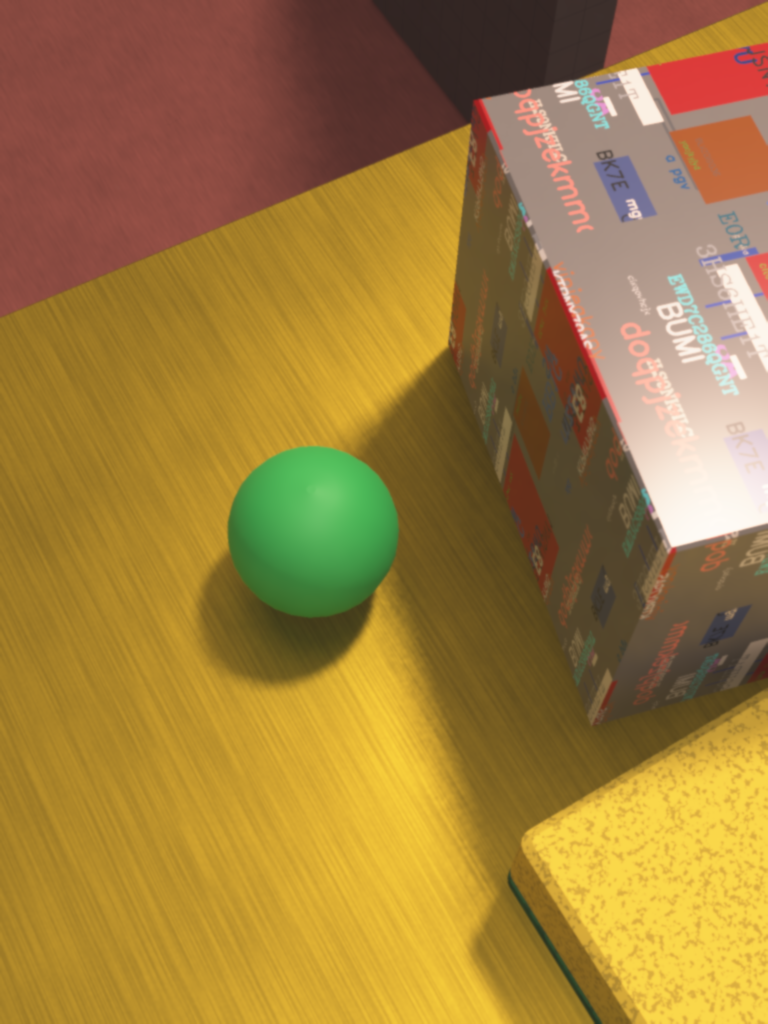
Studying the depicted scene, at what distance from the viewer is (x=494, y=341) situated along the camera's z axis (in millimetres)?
325

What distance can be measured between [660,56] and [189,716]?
25.2 cm

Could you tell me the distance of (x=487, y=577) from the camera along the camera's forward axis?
1.116 feet

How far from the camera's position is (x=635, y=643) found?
0.280m

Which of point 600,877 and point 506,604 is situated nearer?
point 600,877

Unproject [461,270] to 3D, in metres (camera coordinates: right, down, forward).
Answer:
(0.019, -0.059, 0.339)

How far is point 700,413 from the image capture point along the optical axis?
0.257 m

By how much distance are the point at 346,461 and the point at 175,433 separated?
2.51 inches

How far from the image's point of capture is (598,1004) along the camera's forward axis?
0.279 m

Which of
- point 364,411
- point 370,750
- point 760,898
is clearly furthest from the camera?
point 364,411

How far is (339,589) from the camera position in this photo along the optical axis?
0.309m

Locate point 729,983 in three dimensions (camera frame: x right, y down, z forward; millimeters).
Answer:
(66, 90, 265)

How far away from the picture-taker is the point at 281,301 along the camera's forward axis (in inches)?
14.92

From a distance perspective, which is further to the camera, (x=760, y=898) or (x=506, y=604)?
(x=506, y=604)

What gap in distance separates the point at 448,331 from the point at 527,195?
0.315 ft

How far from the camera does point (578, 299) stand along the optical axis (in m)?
0.269

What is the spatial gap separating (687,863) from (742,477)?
0.080 meters

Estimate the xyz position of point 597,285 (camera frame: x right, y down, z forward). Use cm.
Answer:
(4.2, -4.4, 27.1)

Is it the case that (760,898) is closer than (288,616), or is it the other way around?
(760,898)

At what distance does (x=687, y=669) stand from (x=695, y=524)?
0.224 feet

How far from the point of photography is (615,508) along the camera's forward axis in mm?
267

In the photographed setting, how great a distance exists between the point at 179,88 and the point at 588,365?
1393 mm

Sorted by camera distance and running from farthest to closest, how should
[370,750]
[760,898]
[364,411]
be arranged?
[364,411] > [370,750] > [760,898]
